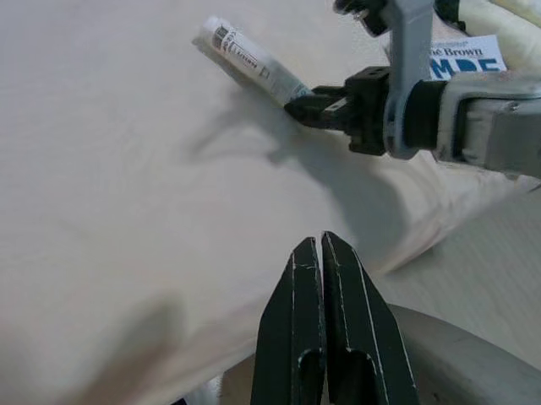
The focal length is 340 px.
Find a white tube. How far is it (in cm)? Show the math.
Pixel: (254, 62)
Endpoints: (244, 74), (264, 50)
Apparent size = √((264 − 244)² + (74 − 50)²) = 31 px
Physical size ≈ 2.8 cm
Depth = focal length × physical size ÷ apparent size = 340 × 2.8 ÷ 31 = 30.7 cm
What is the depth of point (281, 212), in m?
0.238
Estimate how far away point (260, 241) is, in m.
0.222
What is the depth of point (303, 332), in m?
0.071
